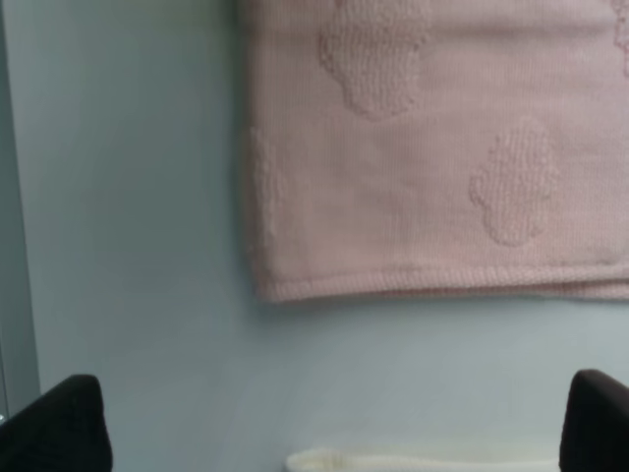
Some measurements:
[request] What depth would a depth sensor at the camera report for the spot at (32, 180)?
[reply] 7.7 inches
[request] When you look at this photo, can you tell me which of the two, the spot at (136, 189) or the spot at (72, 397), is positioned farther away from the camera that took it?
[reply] The spot at (136, 189)
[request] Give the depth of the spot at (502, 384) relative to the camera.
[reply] 7.9 inches
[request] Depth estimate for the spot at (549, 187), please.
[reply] 7.4 inches
